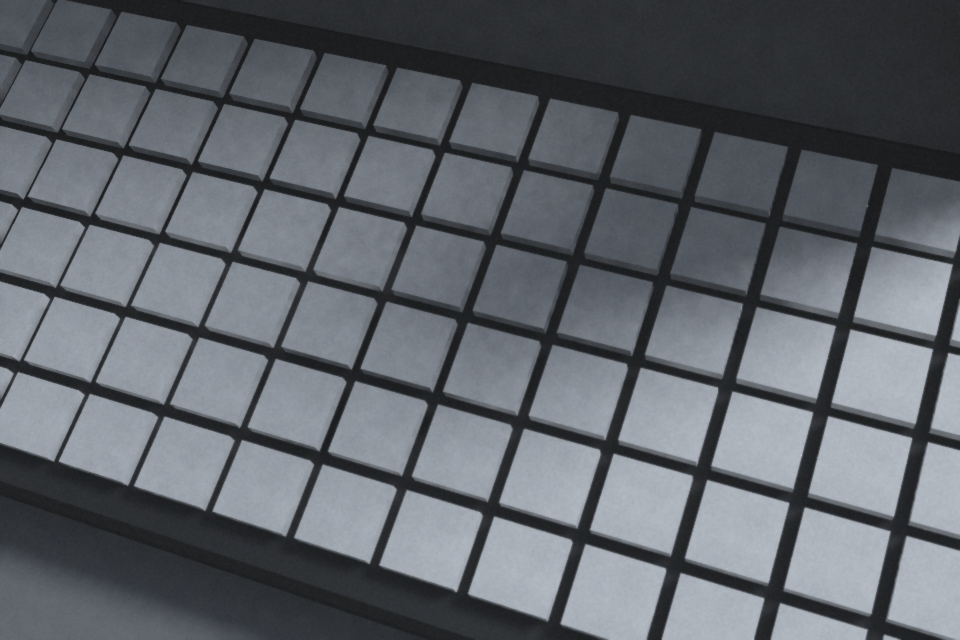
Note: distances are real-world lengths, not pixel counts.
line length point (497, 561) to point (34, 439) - 106 mm
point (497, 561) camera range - 246 mm
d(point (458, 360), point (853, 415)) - 81 mm
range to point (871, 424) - 247 mm
